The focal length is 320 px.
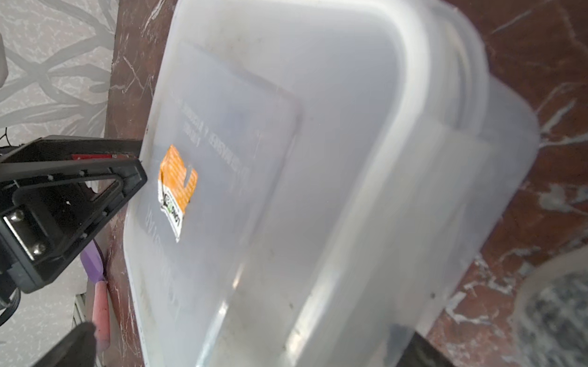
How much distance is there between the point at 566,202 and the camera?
126 mm

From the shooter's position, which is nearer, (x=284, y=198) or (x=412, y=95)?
(x=412, y=95)

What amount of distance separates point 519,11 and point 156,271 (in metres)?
0.19

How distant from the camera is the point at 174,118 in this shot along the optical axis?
157 mm

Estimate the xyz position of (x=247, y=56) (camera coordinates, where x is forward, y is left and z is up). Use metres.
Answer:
(0.115, 0.018, 0.045)

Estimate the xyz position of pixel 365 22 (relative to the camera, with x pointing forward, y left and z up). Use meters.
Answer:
(0.075, -0.016, 0.035)

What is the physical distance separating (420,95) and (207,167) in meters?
0.09

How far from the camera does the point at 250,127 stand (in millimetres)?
112

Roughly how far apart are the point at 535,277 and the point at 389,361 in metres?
0.07

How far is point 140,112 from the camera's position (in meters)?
0.42

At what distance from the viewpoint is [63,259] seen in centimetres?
16.4

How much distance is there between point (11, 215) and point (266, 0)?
0.16 metres

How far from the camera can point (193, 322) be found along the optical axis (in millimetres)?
132

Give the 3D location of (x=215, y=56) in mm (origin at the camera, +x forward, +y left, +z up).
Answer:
(133, 35, 53)

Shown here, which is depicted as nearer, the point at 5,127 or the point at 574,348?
the point at 574,348

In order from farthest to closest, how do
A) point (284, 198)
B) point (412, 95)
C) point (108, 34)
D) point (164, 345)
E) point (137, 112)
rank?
point (108, 34)
point (137, 112)
point (164, 345)
point (284, 198)
point (412, 95)

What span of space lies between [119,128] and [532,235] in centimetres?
54.1

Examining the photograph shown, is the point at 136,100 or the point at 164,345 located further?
the point at 136,100

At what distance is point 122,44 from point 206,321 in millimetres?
550

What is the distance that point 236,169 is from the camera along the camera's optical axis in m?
0.12

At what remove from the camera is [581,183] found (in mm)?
123

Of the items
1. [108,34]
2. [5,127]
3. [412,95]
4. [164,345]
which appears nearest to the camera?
[412,95]

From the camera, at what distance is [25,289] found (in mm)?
156
